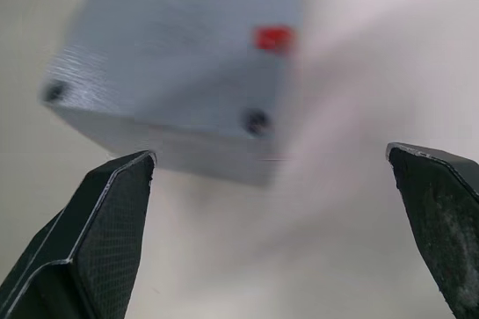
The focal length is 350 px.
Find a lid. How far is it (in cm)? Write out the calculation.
Location: (185, 34)
Edges: (82, 8), (291, 42)
Size in pixels = √((291 − 82)² + (42 − 8)²) = 212 px
Physical size ≈ 7.2 cm
Depth = focal length × physical size ÷ size in pixels = 350 × 7.2 ÷ 212 = 11.9 cm
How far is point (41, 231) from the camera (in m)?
0.062
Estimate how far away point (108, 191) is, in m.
0.070
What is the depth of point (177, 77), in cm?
10.7
